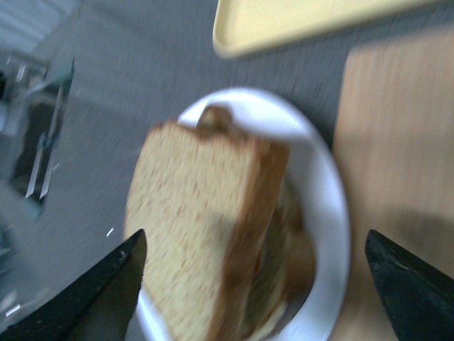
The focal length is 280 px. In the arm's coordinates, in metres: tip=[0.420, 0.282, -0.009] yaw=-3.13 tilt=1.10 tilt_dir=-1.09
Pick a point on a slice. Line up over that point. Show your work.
Slice: pixel (203, 192)
Going straight down, the gripper lands at: (324, 254)
Gap right in the picture ≈ -0.044 m
Gap up in the picture ≈ 0.032 m
Picture right, in the arm's axes = (cos(yaw), sin(yaw)) = (cos(-3.13), sin(-3.13)) = (-1.000, -0.012)
Picture up, in the arm's axes = (-sin(yaw), cos(yaw)) = (0.012, -1.000)
Move = gap right · picture right + gap up · picture up = -0.044 · (-1.000, -0.012) + 0.032 · (0.012, -1.000) = (0.044, -0.031) m
New position = tip + move = (0.420, 0.282) + (0.044, -0.031) = (0.464, 0.251) m
Length of the move = √(0.044² + (-0.031)²) = 0.054 m
Lined up before moving (within 0.02 m)? 0.054 ≥ 0.02, so no
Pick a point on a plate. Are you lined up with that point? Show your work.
Plate: pixel (260, 111)
Going straight down, the gripper lands at: (324, 254)
Gap right in the picture ≈ -0.031 m
Gap up in the picture ≈ 0.097 m
Picture right, in the arm's axes = (cos(yaw), sin(yaw)) = (cos(-3.13), sin(-3.13)) = (-1.000, -0.012)
Picture up, in the arm's axes = (-sin(yaw), cos(yaw)) = (0.012, -1.000)
Move = gap right · picture right + gap up · picture up = -0.031 · (-1.000, -0.012) + 0.097 · (0.012, -1.000) = (0.032, -0.097) m
New position = tip + move = (0.420, 0.282) + (0.032, -0.097) = (0.452, 0.185) m
Length of the move = √(0.032² + (-0.097)²) = 0.102 m
Lined up (within 0.02 m)? 0.102 ≥ 0.02, so no
